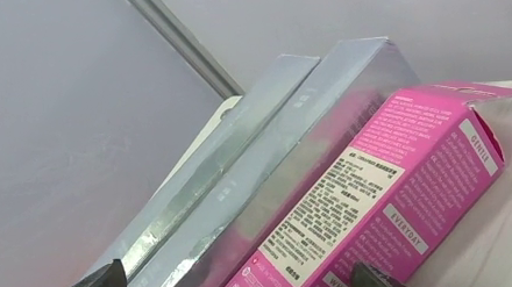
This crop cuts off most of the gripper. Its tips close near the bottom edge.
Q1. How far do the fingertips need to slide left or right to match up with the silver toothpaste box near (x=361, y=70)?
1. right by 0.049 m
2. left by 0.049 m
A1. 1.

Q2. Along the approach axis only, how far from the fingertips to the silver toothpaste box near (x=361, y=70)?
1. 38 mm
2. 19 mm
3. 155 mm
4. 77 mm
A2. 4.

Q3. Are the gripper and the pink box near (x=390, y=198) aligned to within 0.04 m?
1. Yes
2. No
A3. 2.

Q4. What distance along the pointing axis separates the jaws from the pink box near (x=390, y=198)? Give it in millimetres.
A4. 16 mm

